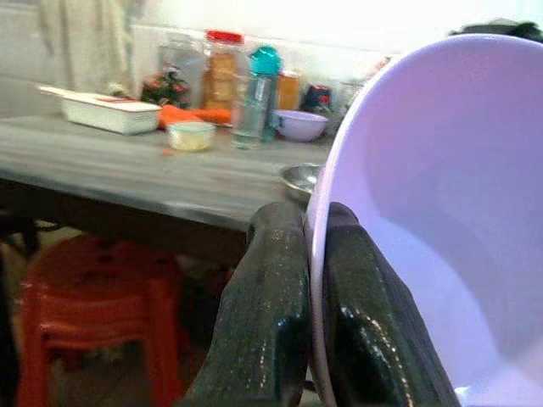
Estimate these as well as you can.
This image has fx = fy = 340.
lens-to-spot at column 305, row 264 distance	0.066 metres
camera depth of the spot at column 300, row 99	0.973 metres
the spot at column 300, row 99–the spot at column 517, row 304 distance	0.898 metres
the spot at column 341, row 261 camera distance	0.065 metres
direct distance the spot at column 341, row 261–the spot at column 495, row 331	0.109 metres
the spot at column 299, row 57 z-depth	0.999 metres
